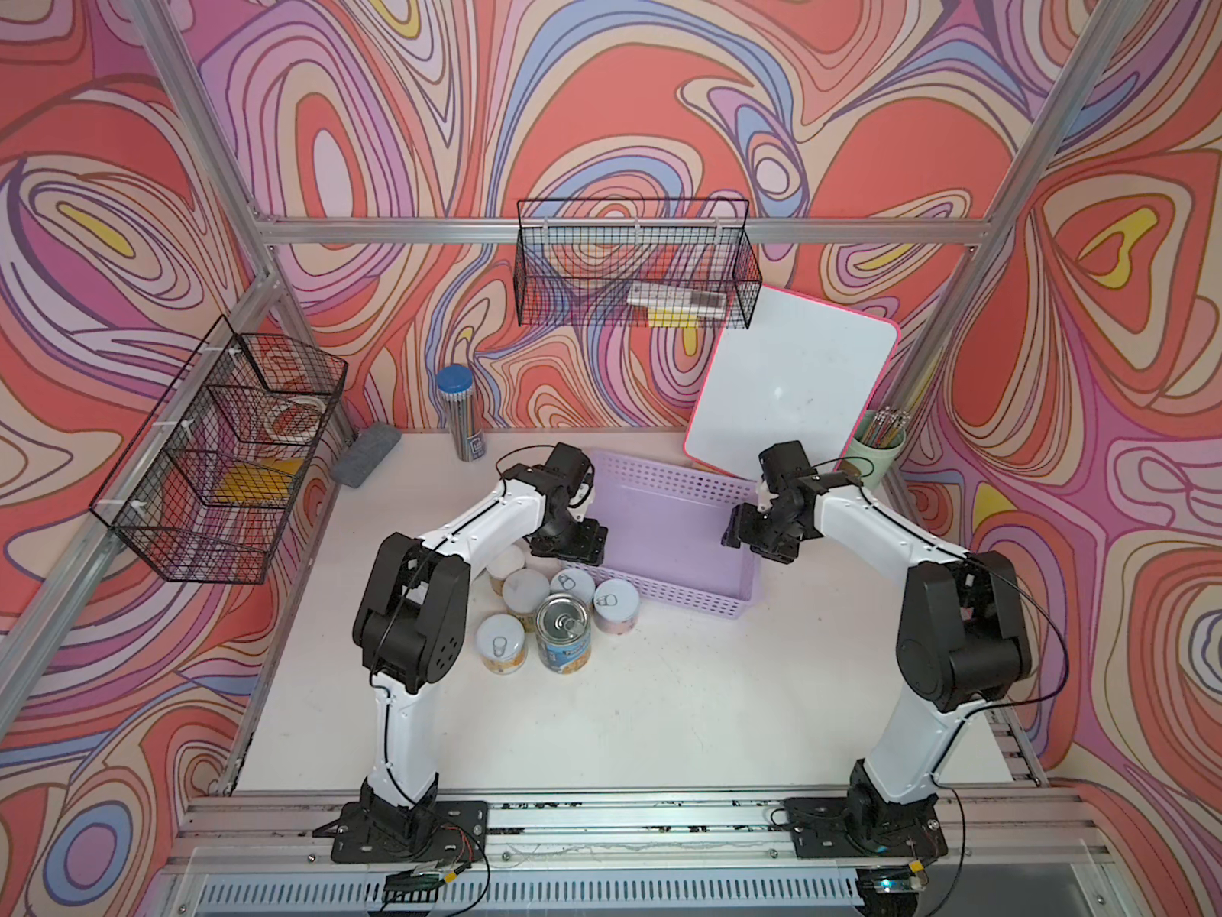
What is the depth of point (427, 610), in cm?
52.6
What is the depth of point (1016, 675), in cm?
50.9
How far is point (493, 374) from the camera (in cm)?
115.8
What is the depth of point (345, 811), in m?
0.763
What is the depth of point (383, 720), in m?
0.588
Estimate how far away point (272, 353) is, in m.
0.954
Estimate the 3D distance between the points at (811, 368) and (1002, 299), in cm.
33.5
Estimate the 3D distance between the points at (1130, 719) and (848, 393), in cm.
55.4
